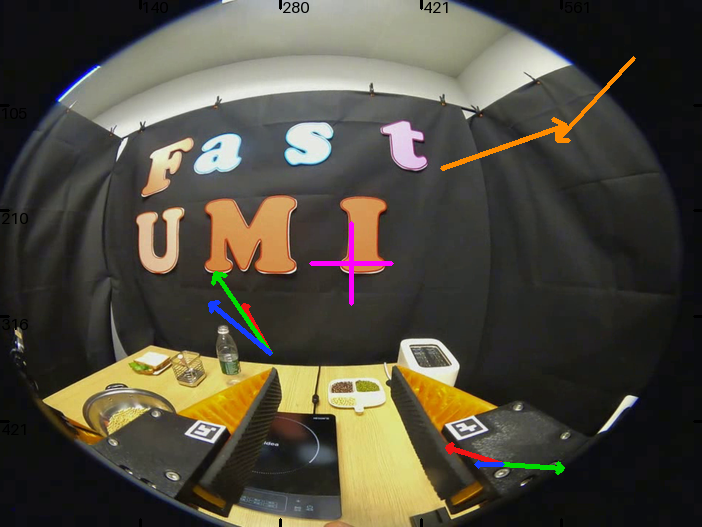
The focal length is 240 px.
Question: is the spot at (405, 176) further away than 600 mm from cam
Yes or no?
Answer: yes

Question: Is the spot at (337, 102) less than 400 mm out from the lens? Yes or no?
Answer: no

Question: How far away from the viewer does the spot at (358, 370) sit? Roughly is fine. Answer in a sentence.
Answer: The spot at (358, 370) sits about 692 mm away.

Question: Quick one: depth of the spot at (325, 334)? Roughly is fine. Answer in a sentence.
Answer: It's 781 mm away.

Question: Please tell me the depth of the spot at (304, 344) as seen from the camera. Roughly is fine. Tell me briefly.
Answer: Close to 773 mm.

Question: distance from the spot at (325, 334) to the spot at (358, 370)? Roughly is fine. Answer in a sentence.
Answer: It comes to 184 mm.

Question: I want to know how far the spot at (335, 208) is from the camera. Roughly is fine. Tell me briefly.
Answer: Around 782 mm.

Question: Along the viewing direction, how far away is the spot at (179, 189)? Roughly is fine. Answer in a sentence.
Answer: The camera is 702 mm from the spot at (179, 189).

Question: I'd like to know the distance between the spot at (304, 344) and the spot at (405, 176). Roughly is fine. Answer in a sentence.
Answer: That's roughly 789 mm.

